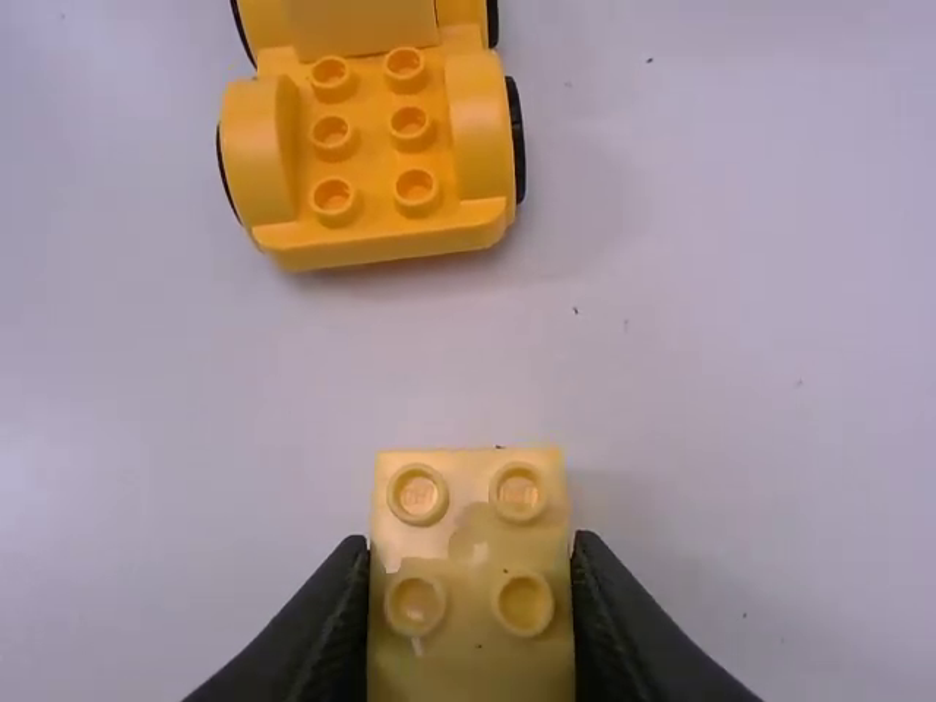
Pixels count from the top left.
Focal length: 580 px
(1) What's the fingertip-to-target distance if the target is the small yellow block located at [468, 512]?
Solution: About 1.1 cm
